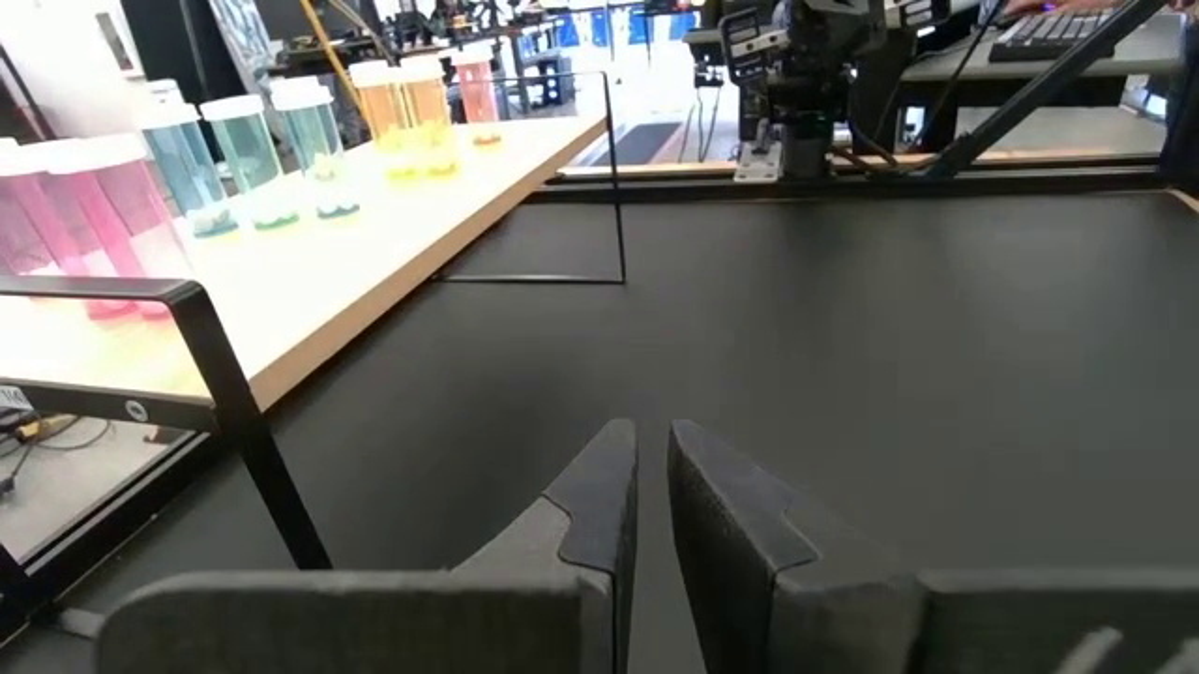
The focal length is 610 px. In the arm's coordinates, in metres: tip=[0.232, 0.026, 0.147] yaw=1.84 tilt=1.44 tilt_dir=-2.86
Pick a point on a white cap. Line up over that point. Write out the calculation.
White cap: pixel (238, 105)
Going straight down, the gripper lands: below the picture
Error right in the picture: about -0.182 m
Error up in the picture: about 0.220 m
Picture right, in the arm's axes = (cos(yaw), sin(yaw)) = (cos(1.84), sin(1.84)) = (-0.266, 0.964)
Picture up, in the arm's axes = (-sin(yaw), cos(yaw)) = (-0.964, -0.266)
Move = error right * picture right + error up * picture up = -0.182 * (-0.266, 0.964) + 0.220 * (-0.964, -0.266) = (-0.164, -0.234) m
Target = tip + move = (0.232, 0.026) + (-0.164, -0.234) = (0.068, -0.208) m
Length of the move = sqrt((-0.164)^2 + (-0.234)^2) = 0.286 m
Lined up before the move (within 0.02 m)? 0.286 >= 0.02, so no
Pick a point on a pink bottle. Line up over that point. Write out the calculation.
Pink bottle: pixel (40, 246)
Going straight down, the gripper lands: below the picture
Error right in the picture: about -0.216 m
Error up in the picture: about 0.122 m
Picture right, in the arm's axes = (cos(yaw), sin(yaw)) = (cos(1.84), sin(1.84)) = (-0.266, 0.964)
Picture up, in the arm's axes = (-sin(yaw), cos(yaw)) = (-0.964, -0.266)
Move = error right * picture right + error up * picture up = -0.216 * (-0.266, 0.964) + 0.122 * (-0.964, -0.266) = (-0.060, -0.241) m
Target = tip + move = (0.232, 0.026) + (-0.060, -0.241) = (0.172, -0.215) m
Length of the move = sqrt((-0.060)^2 + (-0.241)^2) = 0.248 m
Lined up before the move (within 0.02 m)? 0.248 >= 0.02, so no
